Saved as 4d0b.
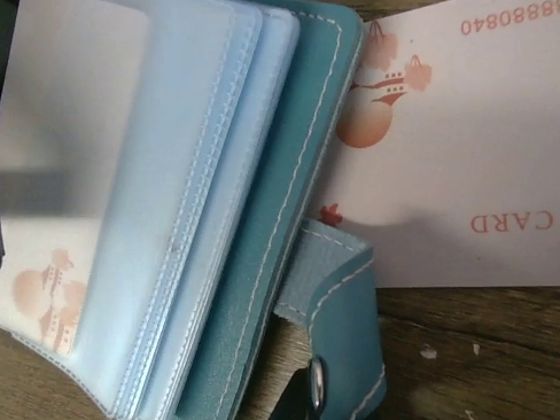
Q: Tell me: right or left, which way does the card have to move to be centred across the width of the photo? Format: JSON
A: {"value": "left"}
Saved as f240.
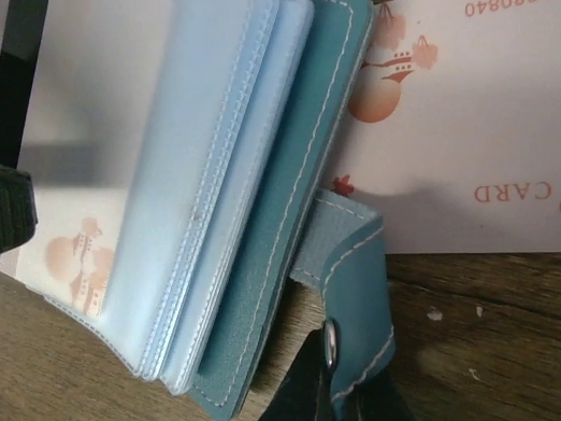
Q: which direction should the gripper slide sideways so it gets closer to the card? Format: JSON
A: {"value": "right"}
